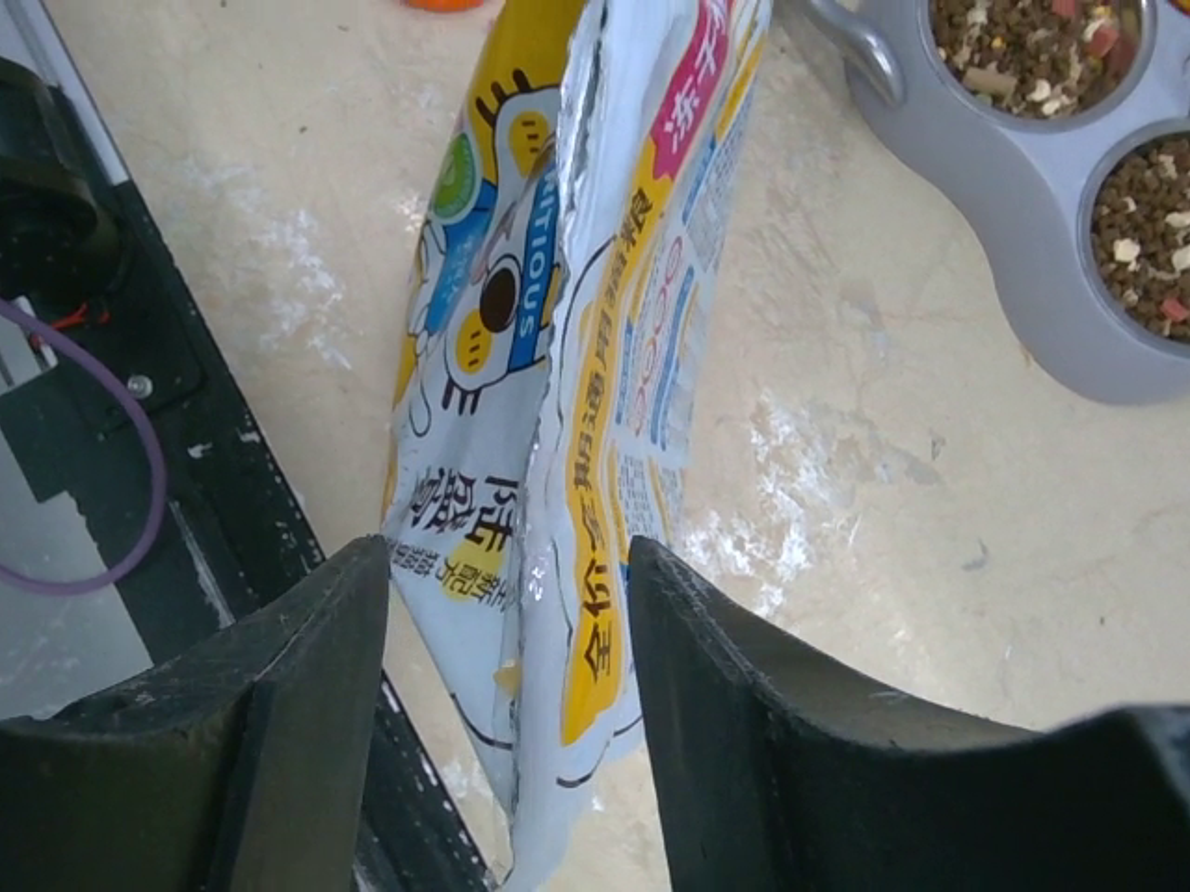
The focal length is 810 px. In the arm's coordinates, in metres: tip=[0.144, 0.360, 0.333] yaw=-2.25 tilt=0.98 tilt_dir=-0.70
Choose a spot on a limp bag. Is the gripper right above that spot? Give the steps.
Limp bag: pixel (577, 209)
Where the gripper would land: (499, 598)
Error right in the image ≈ 0.017 m
Error up in the image ≈ 0.084 m
Image right, in the arm's axes = (cos(yaw), sin(yaw)) = (cos(-2.25), sin(-2.25)) = (-0.628, -0.778)
Image up, in the arm's axes = (-sin(yaw), cos(yaw)) = (0.778, -0.628)
Move = error right × image right + error up × image up = 0.017 × (-0.628, -0.778) + 0.084 × (0.778, -0.628) = (0.055, -0.066) m
Goal = tip + move = (0.144, 0.360) + (0.055, -0.066) = (0.199, 0.294) m
Distance to move = √(0.055² + (-0.066)²) = 0.086 m
Lined up (within 0.02 m)? 0.086 ≥ 0.02, so no
